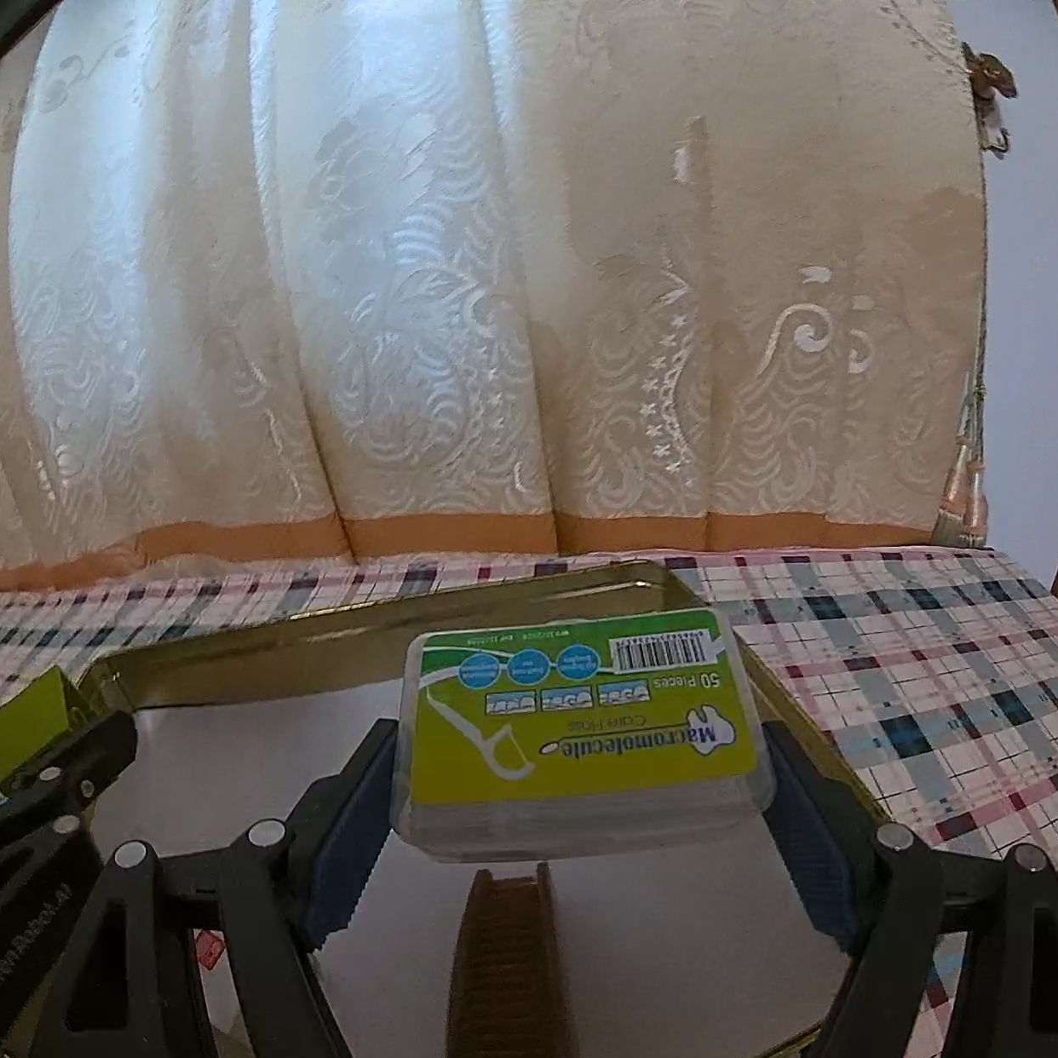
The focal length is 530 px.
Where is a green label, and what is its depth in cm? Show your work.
Position in the image: (597, 705)
Edge pixels: (414, 723), (738, 692)
Size in the image = sqrt((738 - 414)^2 + (723 - 692)^2) = 325 px
Physical size: about 6.9 cm
Depth = focal length * physical size / size in the image = 530 * 6.9 / 325 = 11.3 cm
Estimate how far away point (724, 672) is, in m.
0.109
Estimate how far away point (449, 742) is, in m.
0.101
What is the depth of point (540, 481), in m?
0.326
